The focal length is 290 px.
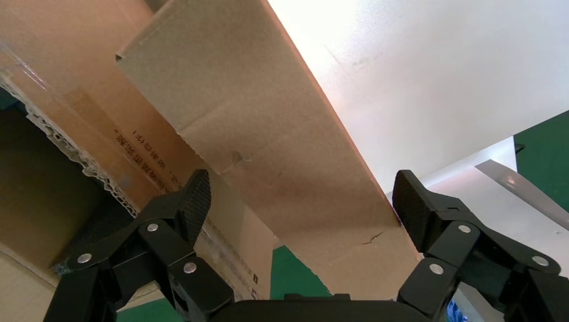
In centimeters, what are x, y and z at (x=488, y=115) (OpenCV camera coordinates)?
(28.4, -6.9, 40.3)

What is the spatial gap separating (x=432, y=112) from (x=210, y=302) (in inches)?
15.52

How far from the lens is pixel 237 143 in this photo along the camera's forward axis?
0.394 feet

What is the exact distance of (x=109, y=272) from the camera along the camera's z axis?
9.2 centimetres

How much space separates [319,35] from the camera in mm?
314

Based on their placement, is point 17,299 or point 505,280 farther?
point 17,299

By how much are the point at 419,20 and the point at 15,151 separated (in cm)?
54.3

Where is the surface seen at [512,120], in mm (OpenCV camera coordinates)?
(326, -63, 414)

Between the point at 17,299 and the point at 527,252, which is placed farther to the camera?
the point at 17,299

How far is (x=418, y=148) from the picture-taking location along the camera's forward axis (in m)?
0.418

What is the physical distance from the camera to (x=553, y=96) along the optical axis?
0.402 m

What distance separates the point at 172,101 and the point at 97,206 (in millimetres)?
458

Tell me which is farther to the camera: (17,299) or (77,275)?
(17,299)

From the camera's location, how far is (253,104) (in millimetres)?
111

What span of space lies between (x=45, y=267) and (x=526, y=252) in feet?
1.568

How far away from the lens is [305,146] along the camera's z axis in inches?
4.75

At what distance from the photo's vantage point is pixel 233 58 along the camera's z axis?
0.335ft

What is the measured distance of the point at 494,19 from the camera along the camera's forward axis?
0.332m

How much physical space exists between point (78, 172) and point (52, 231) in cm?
11.8

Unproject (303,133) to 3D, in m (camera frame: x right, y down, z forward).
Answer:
(0.007, -0.013, 0.118)

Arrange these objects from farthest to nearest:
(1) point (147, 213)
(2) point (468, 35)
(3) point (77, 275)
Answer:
(2) point (468, 35) → (1) point (147, 213) → (3) point (77, 275)

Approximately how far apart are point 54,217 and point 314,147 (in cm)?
44.3

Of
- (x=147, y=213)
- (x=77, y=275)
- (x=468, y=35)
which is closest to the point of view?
(x=77, y=275)
